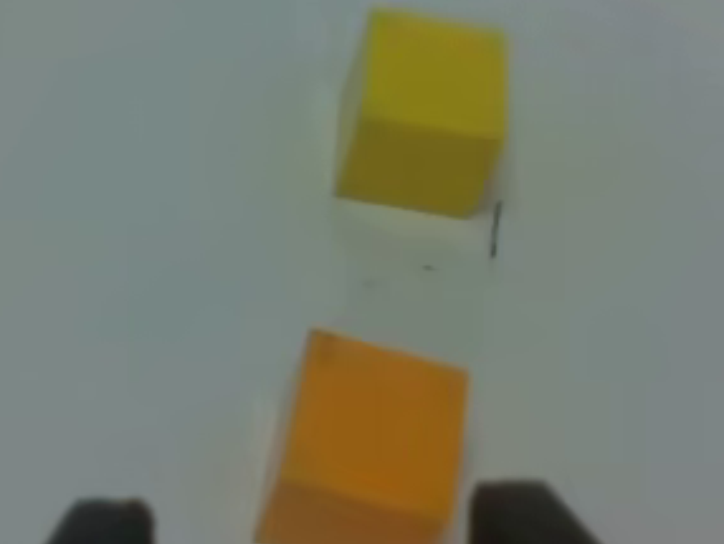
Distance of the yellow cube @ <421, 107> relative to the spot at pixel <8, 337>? 5.0 inches
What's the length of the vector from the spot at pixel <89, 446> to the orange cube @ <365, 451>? 2.9 inches
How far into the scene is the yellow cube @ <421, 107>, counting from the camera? 16.5 inches
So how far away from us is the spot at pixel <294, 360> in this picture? 16.2 inches
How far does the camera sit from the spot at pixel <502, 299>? 17.3 inches
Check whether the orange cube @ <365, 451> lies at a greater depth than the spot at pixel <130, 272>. No
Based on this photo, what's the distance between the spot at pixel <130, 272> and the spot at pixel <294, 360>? 2.0 inches
